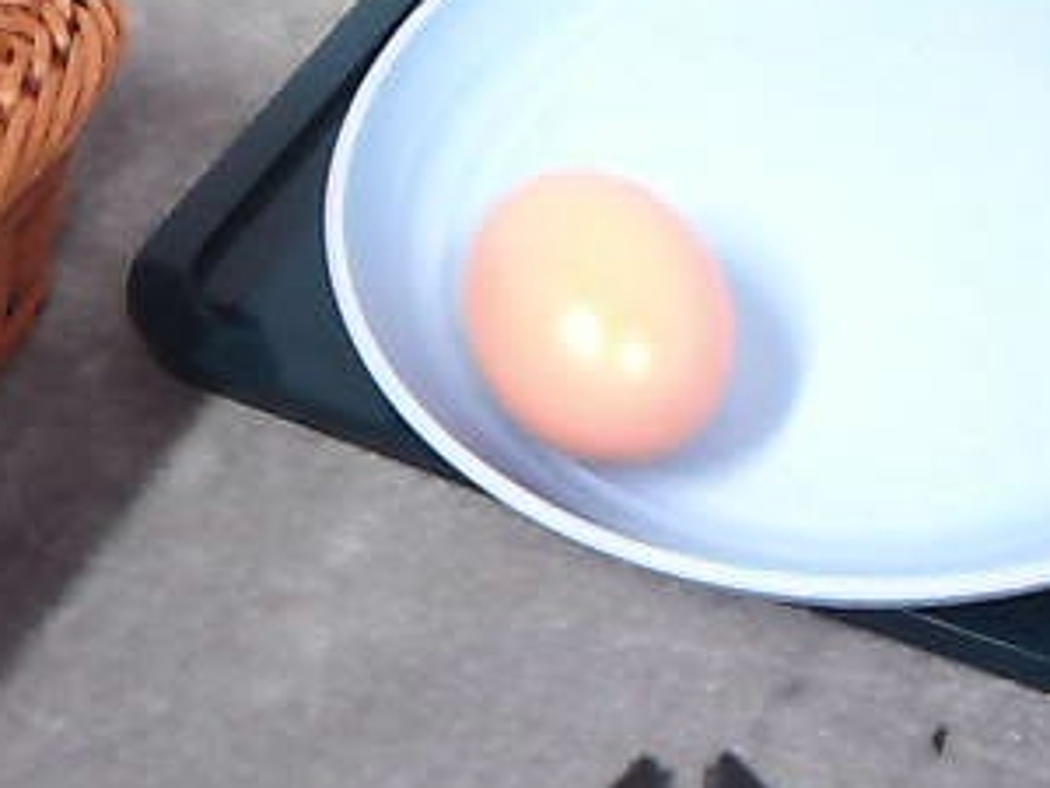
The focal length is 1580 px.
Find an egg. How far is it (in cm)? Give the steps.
Pixel: (600, 313)
Opposite edges: (598, 173), (598, 460)
Apparent span = 460 - 173 = 287 px
Real span ≈ 4.8 cm
Depth = focal length · real span / apparent span = 1580 · 4.8 / 287 = 26.4 cm
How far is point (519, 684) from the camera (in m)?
0.26
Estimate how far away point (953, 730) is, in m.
0.25
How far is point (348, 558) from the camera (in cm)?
27.6
